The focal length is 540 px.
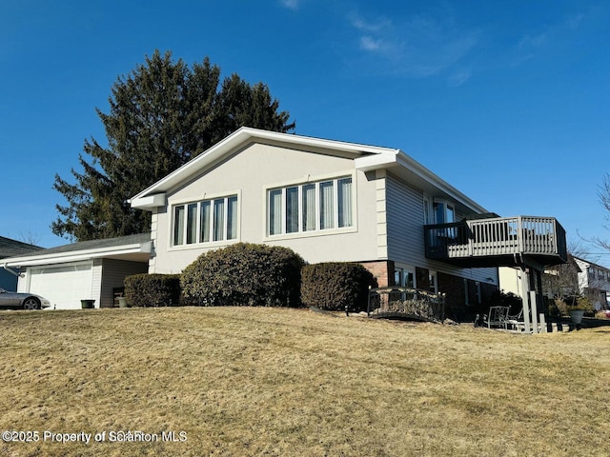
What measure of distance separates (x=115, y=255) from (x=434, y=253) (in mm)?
13060

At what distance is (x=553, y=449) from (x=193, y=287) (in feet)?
42.3

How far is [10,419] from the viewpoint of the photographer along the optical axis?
261 inches

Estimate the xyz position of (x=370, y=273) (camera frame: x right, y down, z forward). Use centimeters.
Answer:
(191, 132, 1573)

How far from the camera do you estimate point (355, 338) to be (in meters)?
9.89

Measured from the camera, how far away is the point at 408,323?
1274 cm

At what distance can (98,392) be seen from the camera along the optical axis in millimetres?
7387

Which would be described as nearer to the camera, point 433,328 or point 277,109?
point 433,328

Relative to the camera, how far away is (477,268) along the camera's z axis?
973 inches

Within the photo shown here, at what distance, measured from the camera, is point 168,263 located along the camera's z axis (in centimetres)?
2047

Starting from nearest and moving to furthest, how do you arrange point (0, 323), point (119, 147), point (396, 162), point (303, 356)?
point (303, 356)
point (0, 323)
point (396, 162)
point (119, 147)

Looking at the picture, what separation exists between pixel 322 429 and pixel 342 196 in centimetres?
1152

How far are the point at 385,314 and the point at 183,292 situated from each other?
6961 mm

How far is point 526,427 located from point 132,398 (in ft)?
15.9

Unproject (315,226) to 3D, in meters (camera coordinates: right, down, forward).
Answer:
(0.32, -0.08, 17.16)

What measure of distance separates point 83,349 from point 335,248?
29.1 feet

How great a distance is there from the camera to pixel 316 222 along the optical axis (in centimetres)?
1711

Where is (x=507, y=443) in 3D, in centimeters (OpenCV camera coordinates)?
(201, 213, 533)

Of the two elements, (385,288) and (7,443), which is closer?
(7,443)

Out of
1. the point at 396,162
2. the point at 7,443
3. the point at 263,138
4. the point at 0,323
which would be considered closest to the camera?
the point at 7,443

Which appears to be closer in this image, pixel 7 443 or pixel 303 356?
pixel 7 443

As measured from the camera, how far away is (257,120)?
39.7 m

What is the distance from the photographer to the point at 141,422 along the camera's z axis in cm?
636
